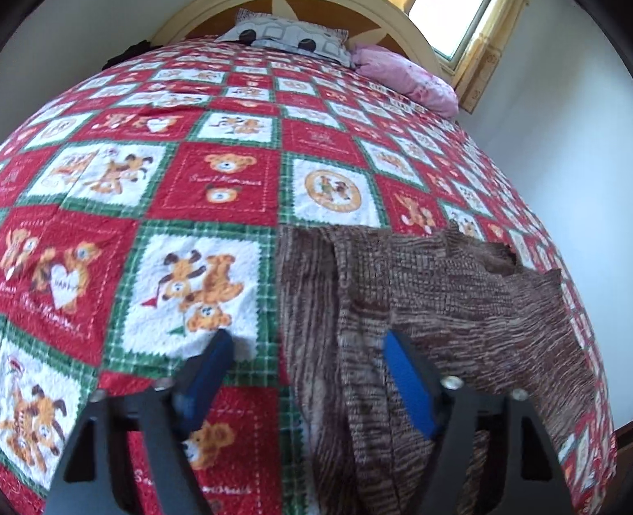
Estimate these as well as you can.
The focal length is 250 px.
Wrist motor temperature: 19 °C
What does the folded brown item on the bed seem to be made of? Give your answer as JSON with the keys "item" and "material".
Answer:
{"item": "folded brown garment", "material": "knitted fabric"}
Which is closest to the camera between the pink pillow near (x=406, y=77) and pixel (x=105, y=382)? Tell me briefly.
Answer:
Pixel (x=105, y=382).
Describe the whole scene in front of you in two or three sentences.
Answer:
A bed is covered with a red, white and green patchwork-style bedspread printed with cartoon bears and reindeer. A folded brown garment lies on it near my gripper, and pillows rest at the far end against a curved headboard. A window with a patterned curtain is at the top, beside a pale wall.
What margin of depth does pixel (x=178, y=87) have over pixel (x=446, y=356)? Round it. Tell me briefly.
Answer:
Close to 16 centimeters.
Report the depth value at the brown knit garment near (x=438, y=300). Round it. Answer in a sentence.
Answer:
That's 16 centimeters.
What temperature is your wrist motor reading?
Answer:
It reads 19 °C.
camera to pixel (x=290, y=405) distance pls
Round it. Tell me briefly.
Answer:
10 centimeters.
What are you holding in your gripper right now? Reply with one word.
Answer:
Nothing
